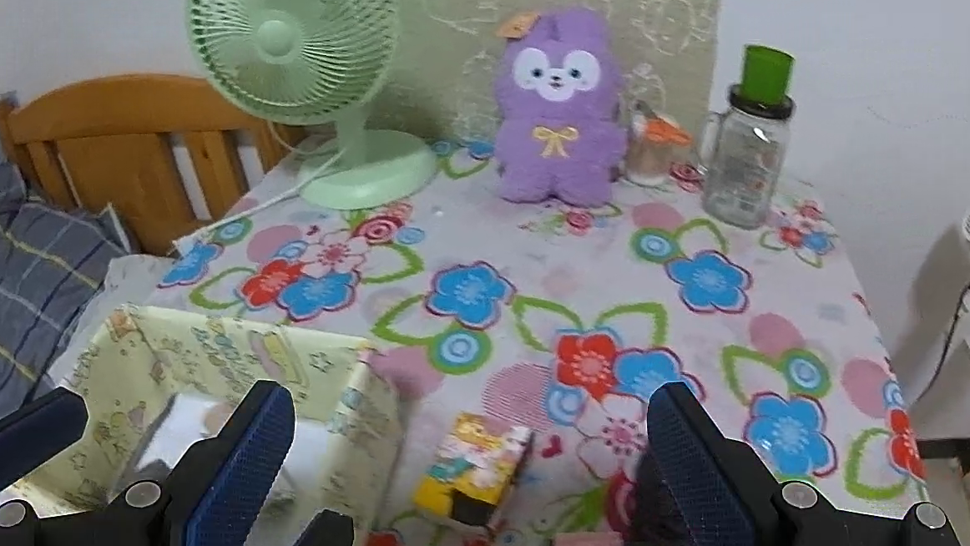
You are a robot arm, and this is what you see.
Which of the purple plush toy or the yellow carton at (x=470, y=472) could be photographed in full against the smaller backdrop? the yellow carton
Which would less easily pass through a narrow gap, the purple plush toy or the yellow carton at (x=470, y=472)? the purple plush toy
